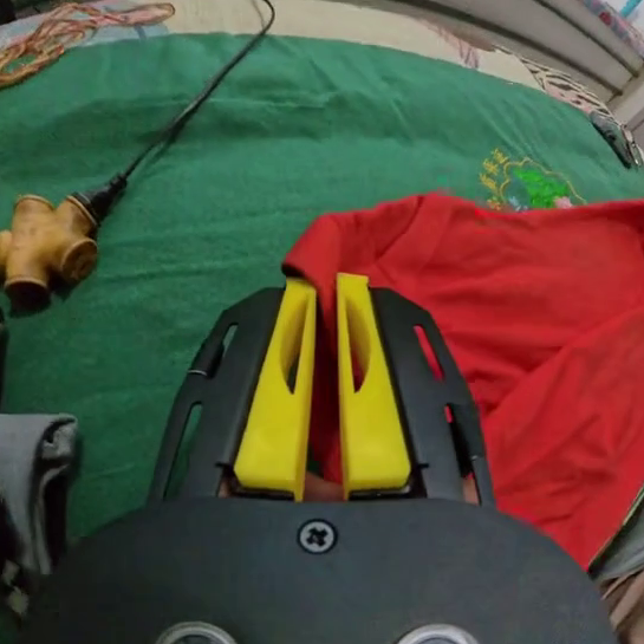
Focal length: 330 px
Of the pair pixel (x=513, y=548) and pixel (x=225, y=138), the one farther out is pixel (x=225, y=138).
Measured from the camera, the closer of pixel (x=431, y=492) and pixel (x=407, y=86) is pixel (x=431, y=492).
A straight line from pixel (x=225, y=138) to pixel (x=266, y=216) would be 0.107 metres long.
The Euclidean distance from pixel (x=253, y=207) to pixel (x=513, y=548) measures 0.288 metres.
